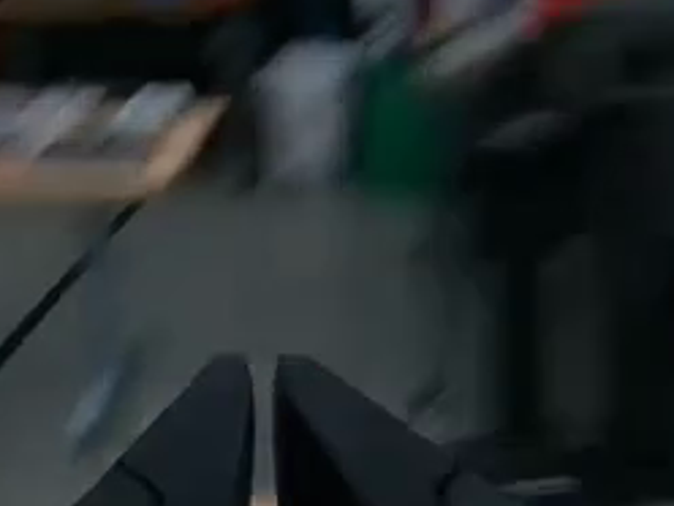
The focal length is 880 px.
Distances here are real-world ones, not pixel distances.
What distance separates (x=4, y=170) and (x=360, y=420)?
232.7 cm

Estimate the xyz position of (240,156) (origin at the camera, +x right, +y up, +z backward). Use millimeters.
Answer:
(-553, 538, -4900)

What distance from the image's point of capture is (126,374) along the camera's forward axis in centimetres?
286.3

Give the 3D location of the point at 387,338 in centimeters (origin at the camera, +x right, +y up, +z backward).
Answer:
(16.0, -29.8, -313.2)

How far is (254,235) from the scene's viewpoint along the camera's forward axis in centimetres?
407.3

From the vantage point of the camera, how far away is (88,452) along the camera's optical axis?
2.446 metres

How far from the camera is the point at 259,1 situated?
4.689 metres

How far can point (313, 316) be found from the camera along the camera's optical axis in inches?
129.47

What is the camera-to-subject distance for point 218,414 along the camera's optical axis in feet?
0.282

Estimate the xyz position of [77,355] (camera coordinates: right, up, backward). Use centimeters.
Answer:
(-90.7, -35.6, -297.1)

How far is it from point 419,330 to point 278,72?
1.924 m

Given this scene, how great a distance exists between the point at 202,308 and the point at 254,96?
180.1cm

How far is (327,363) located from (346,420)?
2911 mm

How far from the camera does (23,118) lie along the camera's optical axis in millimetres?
2506

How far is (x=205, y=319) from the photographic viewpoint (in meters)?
3.247

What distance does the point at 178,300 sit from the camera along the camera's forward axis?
11.135ft

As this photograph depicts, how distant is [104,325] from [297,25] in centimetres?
254.2
